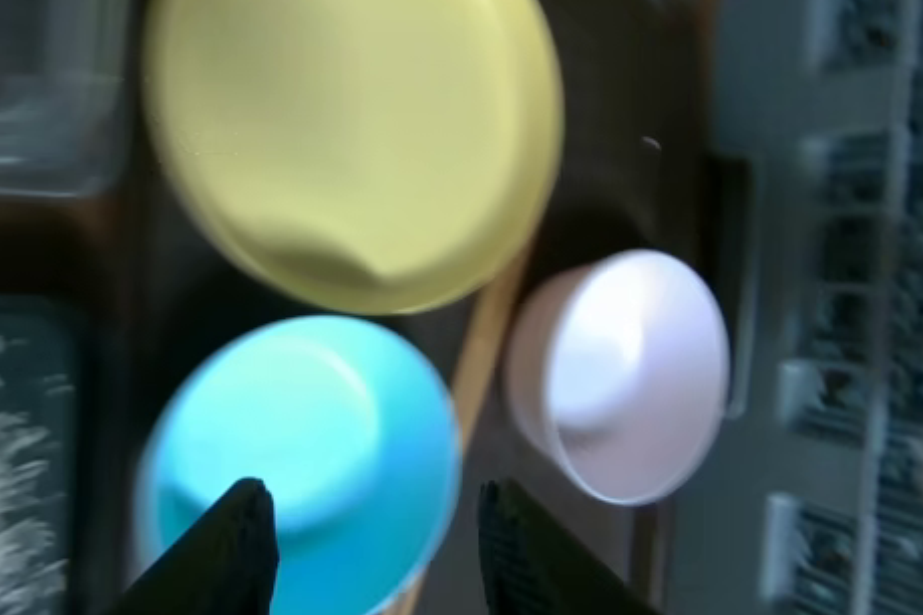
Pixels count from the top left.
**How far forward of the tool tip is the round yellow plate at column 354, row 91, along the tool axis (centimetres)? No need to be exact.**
Close to 22 centimetres.

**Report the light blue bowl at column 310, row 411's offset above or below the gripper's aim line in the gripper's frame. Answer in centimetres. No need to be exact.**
Go 10 centimetres down.

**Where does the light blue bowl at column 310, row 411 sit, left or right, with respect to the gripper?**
Hmm, left.

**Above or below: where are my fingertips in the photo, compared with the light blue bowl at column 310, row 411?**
The fingertips appear below the light blue bowl at column 310, row 411 in the photo.

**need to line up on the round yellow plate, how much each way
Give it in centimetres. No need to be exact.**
Roughly 1 centimetre left and 2 centimetres up.

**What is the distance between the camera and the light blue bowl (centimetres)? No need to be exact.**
The depth is 28 centimetres.

